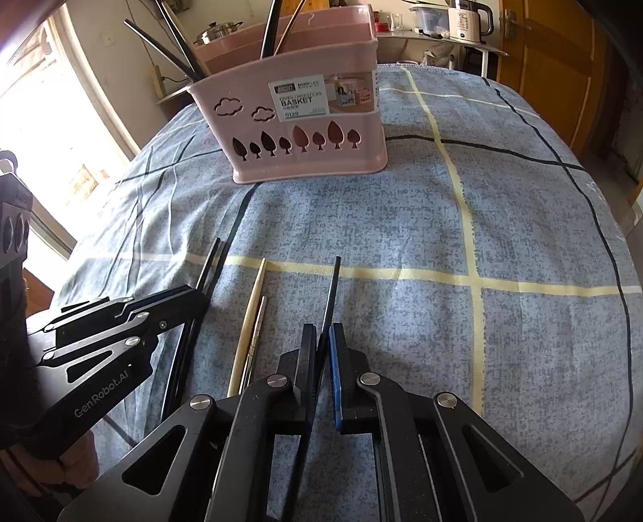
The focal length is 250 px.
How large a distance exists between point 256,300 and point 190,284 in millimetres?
61

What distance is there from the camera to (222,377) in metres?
0.127

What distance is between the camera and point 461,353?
0.352 ft

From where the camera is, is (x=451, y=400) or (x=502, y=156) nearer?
(x=451, y=400)

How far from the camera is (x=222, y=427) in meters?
0.063

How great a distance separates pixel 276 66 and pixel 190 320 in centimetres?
18.0

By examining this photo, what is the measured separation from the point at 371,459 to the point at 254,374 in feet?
0.255

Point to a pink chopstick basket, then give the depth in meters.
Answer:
(305,117), 0.157 meters

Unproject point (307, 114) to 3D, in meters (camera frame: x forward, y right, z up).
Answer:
(0.155, -0.009, 0.113)

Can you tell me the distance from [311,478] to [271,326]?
0.293 feet

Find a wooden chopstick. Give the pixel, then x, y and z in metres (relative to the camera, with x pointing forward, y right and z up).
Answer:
[251,313], at (0.143, -0.041, -0.027)

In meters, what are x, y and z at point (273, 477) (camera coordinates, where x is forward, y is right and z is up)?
(0.094, -0.024, -0.109)

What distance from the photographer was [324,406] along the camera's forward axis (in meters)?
0.110

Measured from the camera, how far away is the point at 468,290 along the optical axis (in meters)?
0.123

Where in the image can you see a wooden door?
(563, 60)

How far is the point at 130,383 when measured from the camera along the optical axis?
0.075 meters

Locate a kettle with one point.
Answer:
(468, 20)

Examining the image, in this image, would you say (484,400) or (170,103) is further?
(170,103)

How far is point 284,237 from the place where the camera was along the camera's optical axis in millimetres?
170

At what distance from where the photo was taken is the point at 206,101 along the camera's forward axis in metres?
0.145

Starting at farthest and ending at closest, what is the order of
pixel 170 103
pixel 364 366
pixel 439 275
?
pixel 170 103
pixel 439 275
pixel 364 366
